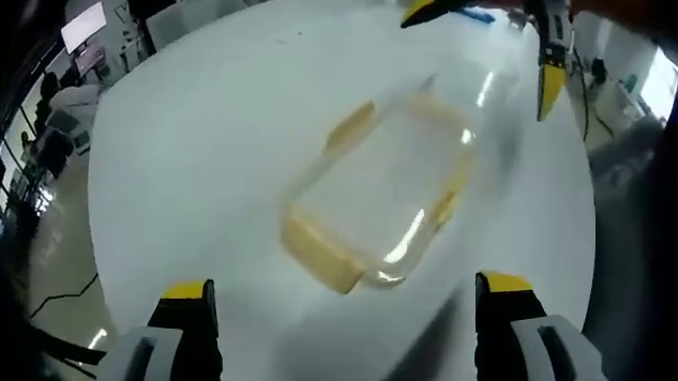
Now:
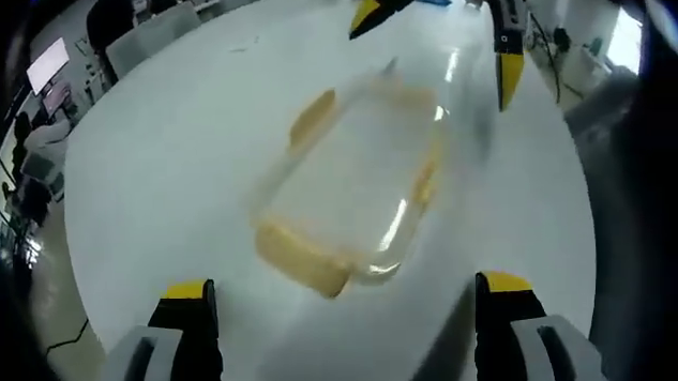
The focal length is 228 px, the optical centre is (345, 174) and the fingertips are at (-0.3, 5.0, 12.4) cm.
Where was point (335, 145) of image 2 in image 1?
[368, 153]
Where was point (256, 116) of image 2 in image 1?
[295, 113]
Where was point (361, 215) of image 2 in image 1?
[380, 224]
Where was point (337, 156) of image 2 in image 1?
[368, 165]
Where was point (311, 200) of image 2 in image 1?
[337, 204]
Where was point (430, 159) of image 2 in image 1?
[451, 181]
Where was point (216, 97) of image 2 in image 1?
[256, 87]
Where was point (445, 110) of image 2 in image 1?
[472, 134]
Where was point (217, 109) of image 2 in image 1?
[256, 100]
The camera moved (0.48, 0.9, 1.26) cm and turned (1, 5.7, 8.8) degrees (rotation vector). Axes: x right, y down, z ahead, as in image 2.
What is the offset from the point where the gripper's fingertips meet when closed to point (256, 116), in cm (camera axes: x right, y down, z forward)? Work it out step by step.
Match in image 1: (295, 113)
Lens distortion: too large to triangulate
Depth ≈ 21.7 cm
Right of the camera ≈ -9.2 cm
Down from the camera ≈ -6.1 cm
Offset = (right, down, depth) - fingertips = (-9.2, -6.1, 21.7) - (-0.3, 5.0, 12.4) = (-8.9, -11.1, 9.3) cm
Between the fingers? no
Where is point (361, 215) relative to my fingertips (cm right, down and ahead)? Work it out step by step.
Match in image 1: (380, 224)
Lens distortion: small
Without the rotation = (380, 224) rotated by (-1, -5.7, -8.8) degrees = (365, 223)
Disparity in y = 223 - 215 = 8 px, too small to triangulate
Depth ≈ 14.8 cm
Right of the camera = (x - centre x) * depth / focal length = (361 - 345) * 14.8 / 228 = 1.0 cm
Down from the camera = (y - centre y) * depth / focal length = (215 - 174) * 14.8 / 228 = 2.7 cm
Offset = (right, down, depth) - fingertips = (1.0, 2.7, 14.8) - (-0.3, 5.0, 12.4) = (1.3, -2.3, 2.4) cm
Between the fingers? no
